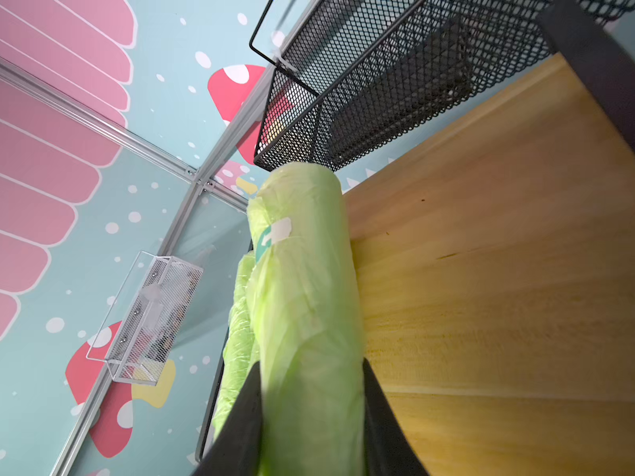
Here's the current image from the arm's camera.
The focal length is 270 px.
Which would the camera see as farther away: the spot at pixel (145, 237) or the spot at pixel (232, 250)?
A: the spot at pixel (232, 250)
B: the spot at pixel (145, 237)
Answer: A
Find the depth of the spot at pixel (374, 337).
A: 21 inches
B: 12 inches
C: 7 inches
Answer: C
From where this photo was taken, how far away is the spot at pixel (196, 316)?
A: 30 inches
B: 42 inches
Answer: A
